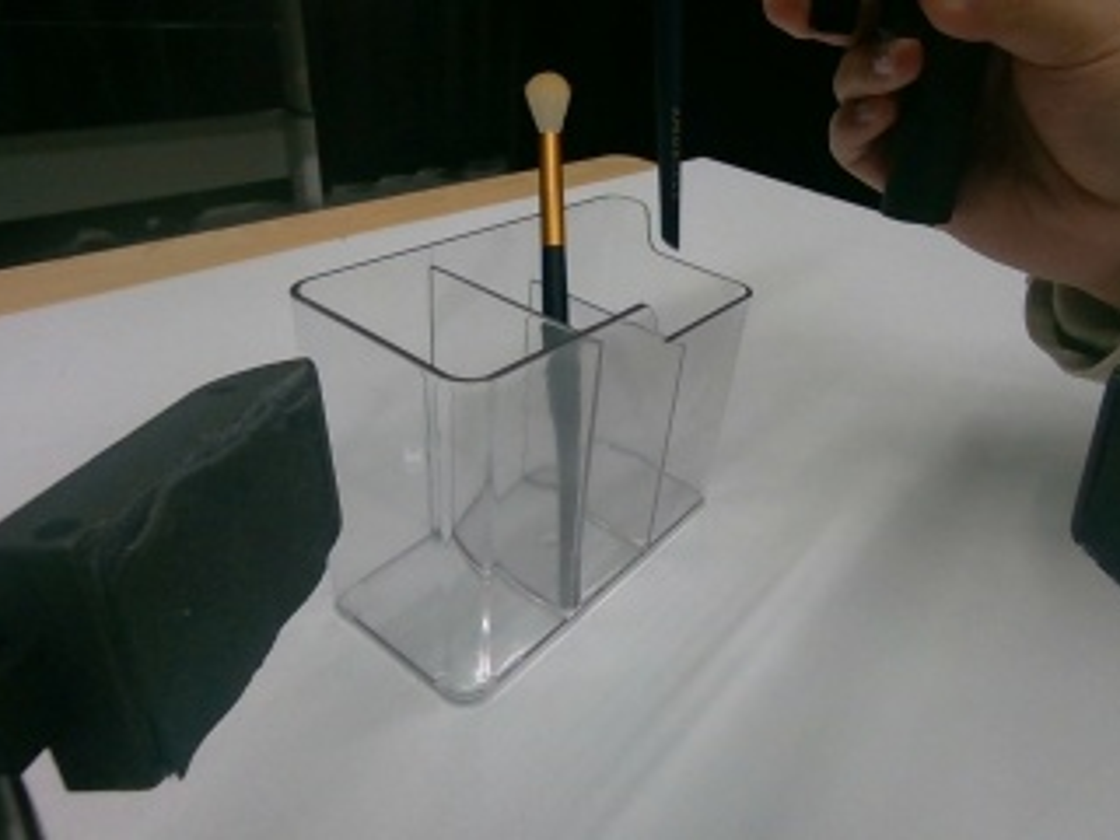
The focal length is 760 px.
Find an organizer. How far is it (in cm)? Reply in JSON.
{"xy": [523, 428], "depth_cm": 16.5}
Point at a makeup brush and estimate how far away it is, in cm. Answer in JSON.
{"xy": [544, 85], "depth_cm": 22.8}
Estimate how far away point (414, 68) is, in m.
2.484
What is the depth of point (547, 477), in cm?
18.3
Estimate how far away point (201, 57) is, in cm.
165.8
